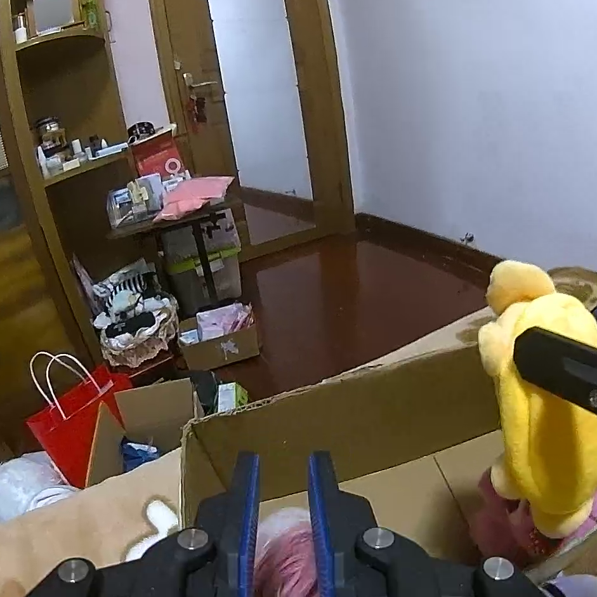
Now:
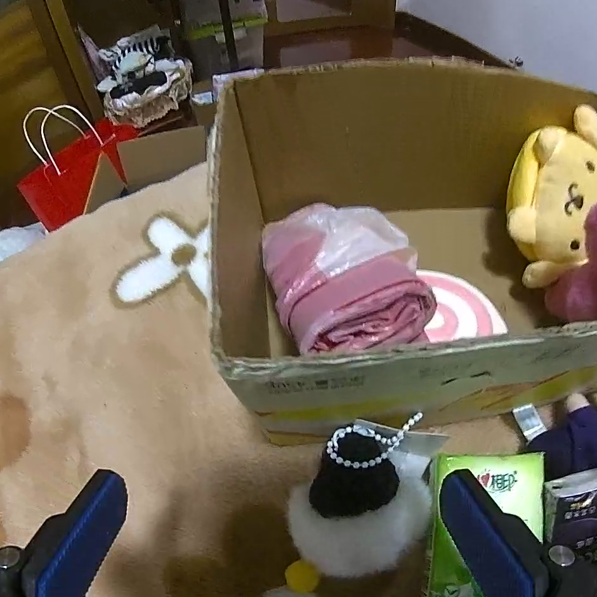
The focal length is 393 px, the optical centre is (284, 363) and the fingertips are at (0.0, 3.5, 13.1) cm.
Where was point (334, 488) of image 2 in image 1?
out of view
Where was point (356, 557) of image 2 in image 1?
out of view
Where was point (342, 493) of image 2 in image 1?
out of view
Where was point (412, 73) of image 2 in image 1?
[330, 391]
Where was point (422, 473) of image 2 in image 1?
out of view
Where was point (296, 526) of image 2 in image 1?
out of view
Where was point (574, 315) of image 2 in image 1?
[484, 550]
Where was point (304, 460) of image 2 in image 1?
out of view
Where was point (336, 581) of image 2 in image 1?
out of view
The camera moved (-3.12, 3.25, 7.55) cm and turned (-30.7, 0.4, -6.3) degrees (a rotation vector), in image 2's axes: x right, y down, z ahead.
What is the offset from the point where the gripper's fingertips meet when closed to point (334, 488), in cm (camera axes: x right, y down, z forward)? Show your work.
Same point in image 1: out of view, so can't triangulate
Estimated depth ≈ 14.7 cm
Right of the camera ≈ 2.0 cm
Down from the camera ≈ 4.9 cm
Offset = (right, down, depth) - fingertips = (2.0, 4.9, 14.7) - (0.0, 3.5, 13.1) = (2.0, 1.4, 1.6) cm
Between the fingers? maybe
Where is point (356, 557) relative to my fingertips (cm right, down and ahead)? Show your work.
Same point in image 1: out of view, so can't triangulate
Estimated depth ≈ 13.9 cm
Right of the camera ≈ 2.9 cm
Down from the camera ≈ 7.6 cm
Offset = (right, down, depth) - fingertips = (2.9, 7.6, 13.9) - (0.0, 3.5, 13.1) = (2.9, 4.1, 0.8) cm
Between the fingers? no
